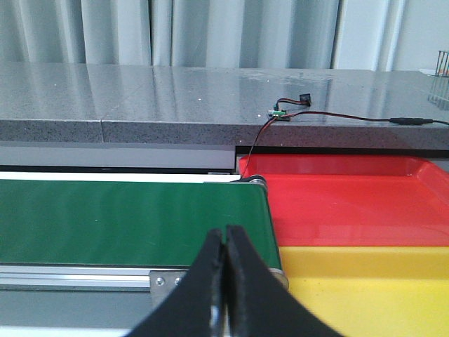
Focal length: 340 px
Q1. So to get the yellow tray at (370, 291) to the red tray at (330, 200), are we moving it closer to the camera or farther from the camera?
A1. farther

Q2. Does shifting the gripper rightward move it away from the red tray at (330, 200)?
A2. no

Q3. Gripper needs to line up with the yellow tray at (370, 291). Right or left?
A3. right

